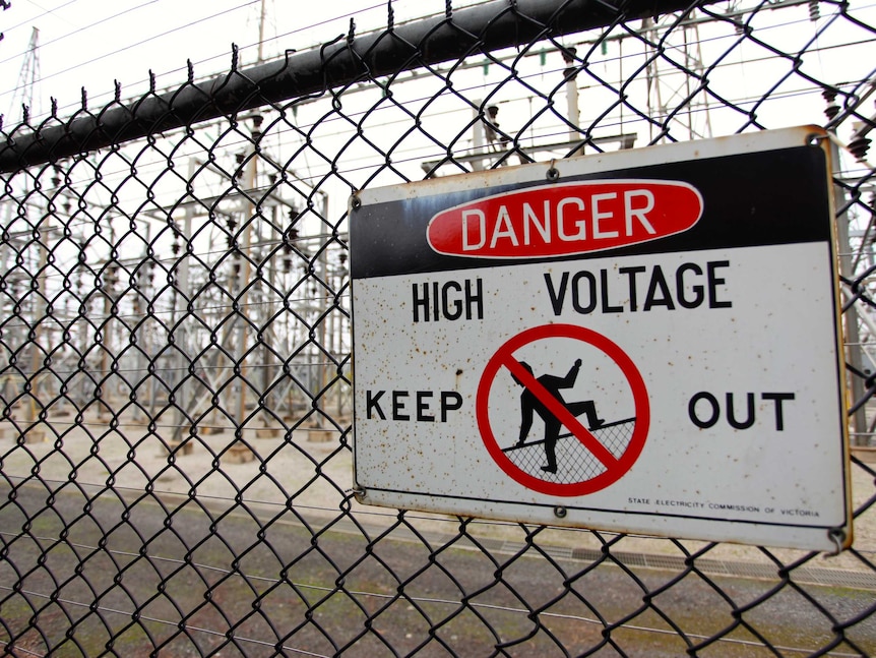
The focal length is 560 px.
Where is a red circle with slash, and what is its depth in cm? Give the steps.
Pixel: (561, 412)
Endpoints: (500, 349), (628, 469)
Span in pixels = sqrt((628 - 500)^2 + (469 - 349)^2) = 175 px
True span: about 15.9 cm
Depth = focal length * true span / span in pixels = 560 * 15.9 / 175 = 50.9 cm
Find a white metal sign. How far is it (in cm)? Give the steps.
Pixel: (607, 343)
Endpoints: (355, 339), (838, 347)
Span in pixels = sqrt((838 - 355)^2 + (347 - 339)^2) = 483 px
True span: about 43.2 cm
Depth = focal length * true span / span in pixels = 560 * 43.2 / 483 = 50.1 cm
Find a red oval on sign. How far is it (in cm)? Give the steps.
Pixel: (566, 219)
Endpoints: (426, 235), (700, 202)
Span in pixels = sqrt((700 - 426)^2 + (235 - 202)^2) = 276 px
True span: about 25.7 cm
Depth = focal length * true span / span in pixels = 560 * 25.7 / 276 = 52.1 cm
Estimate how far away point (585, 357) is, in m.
0.510
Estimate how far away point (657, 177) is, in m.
0.500
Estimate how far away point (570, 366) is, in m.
0.514
